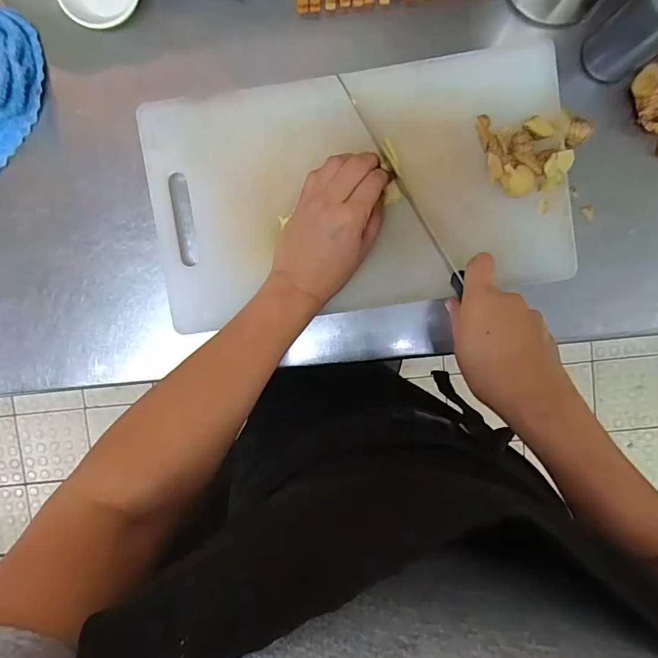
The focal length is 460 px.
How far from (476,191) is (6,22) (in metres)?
0.444

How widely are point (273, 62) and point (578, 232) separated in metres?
0.327

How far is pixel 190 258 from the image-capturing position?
425mm

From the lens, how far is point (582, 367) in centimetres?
125.9

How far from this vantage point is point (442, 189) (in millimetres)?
414

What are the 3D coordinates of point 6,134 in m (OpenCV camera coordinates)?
(-0.299, -0.181, 0.428)

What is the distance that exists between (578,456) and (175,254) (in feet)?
1.180

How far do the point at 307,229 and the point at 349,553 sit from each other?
0.823ft

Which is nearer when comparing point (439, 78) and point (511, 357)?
point (511, 357)

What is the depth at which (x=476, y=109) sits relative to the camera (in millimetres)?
402

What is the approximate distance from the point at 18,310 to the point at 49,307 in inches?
1.21

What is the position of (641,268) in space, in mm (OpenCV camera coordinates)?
(297, -57, 439)

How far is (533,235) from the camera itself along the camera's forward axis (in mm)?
411

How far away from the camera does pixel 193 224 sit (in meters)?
0.423

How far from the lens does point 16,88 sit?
409 millimetres

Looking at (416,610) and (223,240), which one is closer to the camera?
(416,610)

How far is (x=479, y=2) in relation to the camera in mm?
417

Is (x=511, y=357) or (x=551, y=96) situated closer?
(x=511, y=357)

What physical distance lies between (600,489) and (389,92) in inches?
13.68

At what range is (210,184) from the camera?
0.422m

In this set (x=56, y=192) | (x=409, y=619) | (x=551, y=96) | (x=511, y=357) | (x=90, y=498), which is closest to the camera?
(x=409, y=619)

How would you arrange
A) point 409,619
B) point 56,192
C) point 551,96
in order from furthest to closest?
point 56,192, point 551,96, point 409,619

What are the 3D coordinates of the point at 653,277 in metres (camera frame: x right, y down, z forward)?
(0.309, -0.049, 0.440)
